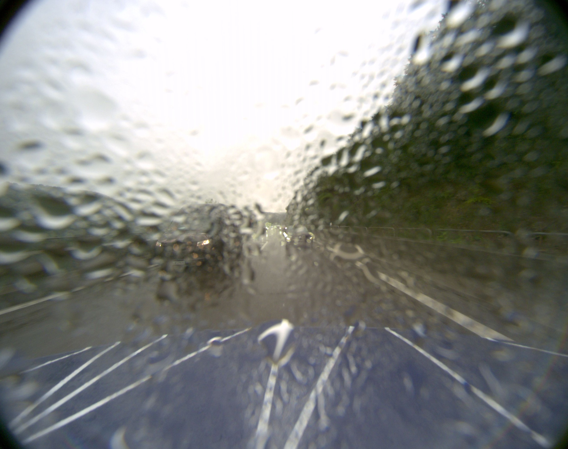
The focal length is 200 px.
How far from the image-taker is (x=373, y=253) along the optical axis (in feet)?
29.6

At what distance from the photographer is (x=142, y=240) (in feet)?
32.1

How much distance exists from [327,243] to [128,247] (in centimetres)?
1188

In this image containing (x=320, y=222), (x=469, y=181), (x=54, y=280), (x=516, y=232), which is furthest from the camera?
(x=320, y=222)

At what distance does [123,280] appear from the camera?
633 centimetres

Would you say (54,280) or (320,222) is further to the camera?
(320,222)

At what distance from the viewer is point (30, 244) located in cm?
551

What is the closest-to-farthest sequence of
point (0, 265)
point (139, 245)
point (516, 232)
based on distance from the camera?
1. point (0, 265)
2. point (139, 245)
3. point (516, 232)

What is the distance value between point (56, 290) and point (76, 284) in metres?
0.54

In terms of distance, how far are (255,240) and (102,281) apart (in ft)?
45.8

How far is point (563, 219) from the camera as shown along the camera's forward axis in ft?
41.0

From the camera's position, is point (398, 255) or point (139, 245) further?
point (139, 245)

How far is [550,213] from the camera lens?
13752mm

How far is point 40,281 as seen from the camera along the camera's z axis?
5.57 meters

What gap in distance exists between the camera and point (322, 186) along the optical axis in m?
50.0

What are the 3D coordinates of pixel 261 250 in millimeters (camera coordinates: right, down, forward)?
(-1495, 1531, 12699)

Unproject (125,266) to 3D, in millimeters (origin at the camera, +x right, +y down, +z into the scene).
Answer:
(-6346, 1577, 7921)

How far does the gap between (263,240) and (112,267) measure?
43.8 feet

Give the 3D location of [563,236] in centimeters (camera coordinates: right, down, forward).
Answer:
(1651, 55, 1184)

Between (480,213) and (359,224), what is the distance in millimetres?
15335

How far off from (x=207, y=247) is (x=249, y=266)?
72.6 inches

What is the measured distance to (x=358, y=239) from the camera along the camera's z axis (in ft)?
35.5

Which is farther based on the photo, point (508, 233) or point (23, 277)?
point (508, 233)
